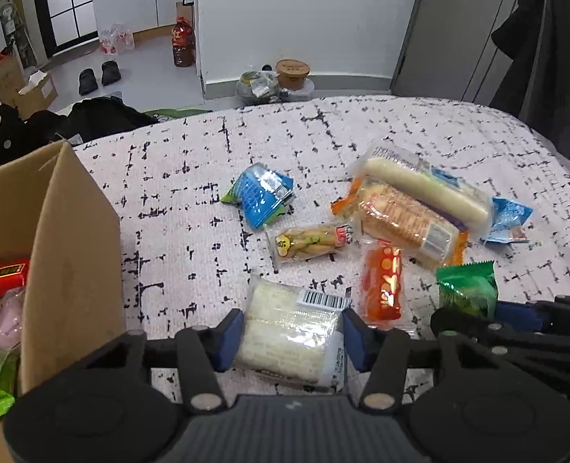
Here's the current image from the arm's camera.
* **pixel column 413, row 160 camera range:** 228 mm
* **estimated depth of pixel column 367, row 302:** 174 mm
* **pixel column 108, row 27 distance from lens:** 1497 mm
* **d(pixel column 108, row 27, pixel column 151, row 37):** 367 mm
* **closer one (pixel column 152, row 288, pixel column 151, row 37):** Pixel column 152, row 288
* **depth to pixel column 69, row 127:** 668 mm
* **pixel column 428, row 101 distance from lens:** 351 mm
